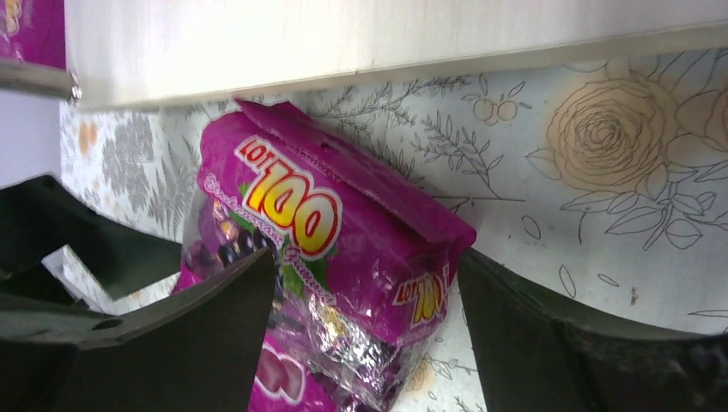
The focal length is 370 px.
| forward end effector travel left to the magenta bag @ (296, 196) | 1.9 centimetres. |
| lateral correction for the silver post | Left. |
| the magenta bag @ (296, 196) offset from gripper (L/R) | Left by 2.8 centimetres. |
